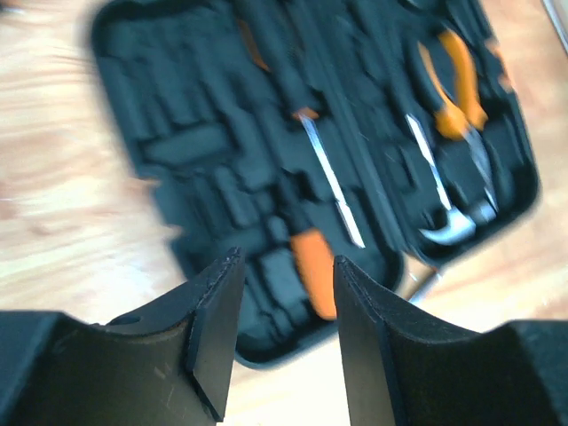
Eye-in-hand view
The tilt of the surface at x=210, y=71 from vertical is 86 degrees.
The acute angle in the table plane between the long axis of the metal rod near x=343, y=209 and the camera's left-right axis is 65 degrees.
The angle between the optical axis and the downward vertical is 16 degrees.
